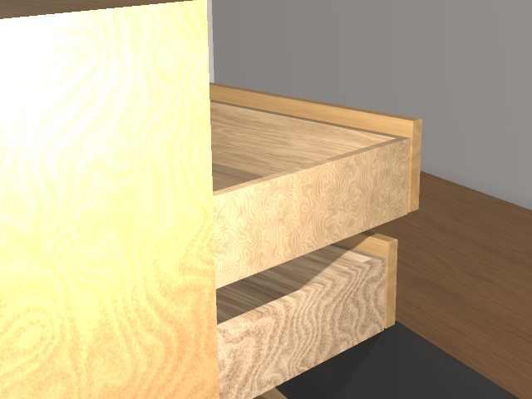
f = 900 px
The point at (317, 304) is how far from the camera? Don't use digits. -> sixty-seven centimetres
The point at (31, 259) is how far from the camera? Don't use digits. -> forty-six centimetres
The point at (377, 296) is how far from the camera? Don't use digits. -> seventy-three centimetres
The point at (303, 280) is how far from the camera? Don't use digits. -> seventy-nine centimetres
